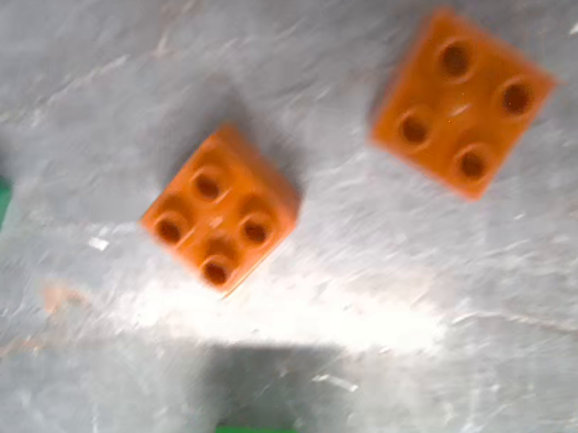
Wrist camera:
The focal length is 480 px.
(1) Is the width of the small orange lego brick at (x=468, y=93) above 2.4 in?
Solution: no
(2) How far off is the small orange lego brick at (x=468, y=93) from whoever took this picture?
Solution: In camera coordinates, the small orange lego brick at (x=468, y=93) has a depth of 4.4 in.
